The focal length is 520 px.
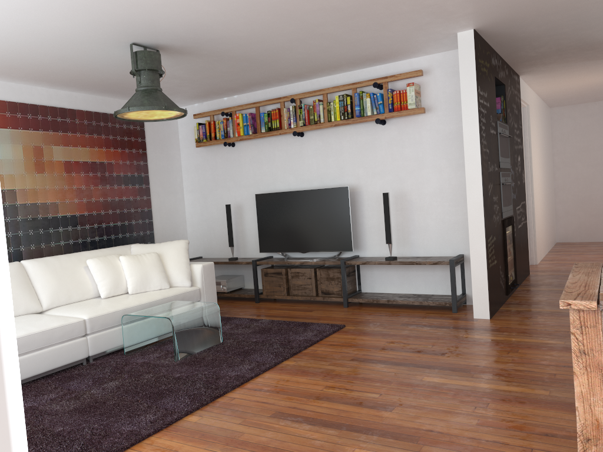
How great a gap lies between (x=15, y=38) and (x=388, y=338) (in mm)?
3643

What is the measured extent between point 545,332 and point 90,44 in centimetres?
421

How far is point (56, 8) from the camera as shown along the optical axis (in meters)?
3.34

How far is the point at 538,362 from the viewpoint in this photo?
3.40m

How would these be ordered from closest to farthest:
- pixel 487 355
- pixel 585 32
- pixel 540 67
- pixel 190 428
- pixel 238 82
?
pixel 190 428 < pixel 487 355 < pixel 585 32 < pixel 238 82 < pixel 540 67

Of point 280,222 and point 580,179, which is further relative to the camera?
point 580,179

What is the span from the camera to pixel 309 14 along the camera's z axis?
3.79 m

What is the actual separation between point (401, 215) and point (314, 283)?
1208 mm

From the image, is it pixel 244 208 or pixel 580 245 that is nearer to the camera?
pixel 244 208

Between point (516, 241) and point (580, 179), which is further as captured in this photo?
point (580, 179)

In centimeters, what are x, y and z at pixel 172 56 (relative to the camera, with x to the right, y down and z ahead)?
(-114, -149, 460)

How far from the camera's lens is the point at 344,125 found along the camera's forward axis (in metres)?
5.62

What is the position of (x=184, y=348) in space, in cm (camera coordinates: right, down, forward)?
(-90, 95, 402)

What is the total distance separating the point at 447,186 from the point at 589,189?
5676 millimetres

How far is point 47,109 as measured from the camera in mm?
5368

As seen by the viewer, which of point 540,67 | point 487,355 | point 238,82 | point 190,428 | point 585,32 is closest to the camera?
point 190,428

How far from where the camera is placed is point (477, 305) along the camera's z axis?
15.2 feet

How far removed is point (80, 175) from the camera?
5672mm

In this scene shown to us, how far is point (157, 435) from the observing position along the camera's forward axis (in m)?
2.72

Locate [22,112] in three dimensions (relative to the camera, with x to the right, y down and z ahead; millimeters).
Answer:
(-2749, -1121, 5138)

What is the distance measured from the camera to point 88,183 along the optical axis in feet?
18.9

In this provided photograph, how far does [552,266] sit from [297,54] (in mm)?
4652

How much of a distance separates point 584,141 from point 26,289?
363 inches
